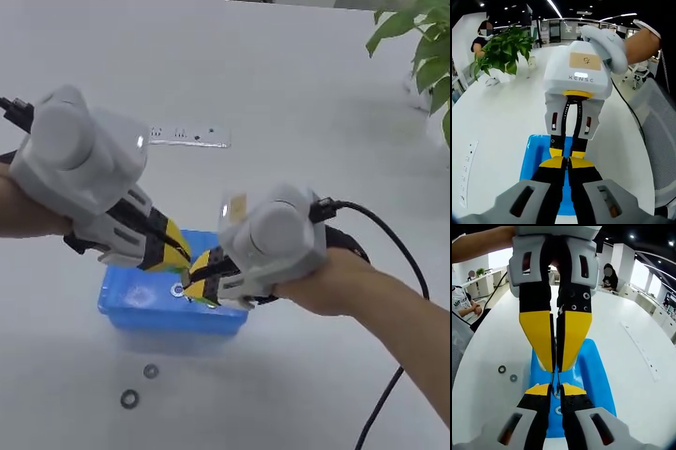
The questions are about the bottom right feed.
Q: how far past the container @ (594, 366) is the point at (493, 310), depth-wise
In metres, please.
A: 0.158
Q: Is the point at (621, 311) less than 1 m from the camera?
A: Yes.
Q: distance camera the point at (594, 400)
In metres, please.
A: 0.152
Q: Estimate depth: the point at (635, 322). In metres, please.
A: 0.438
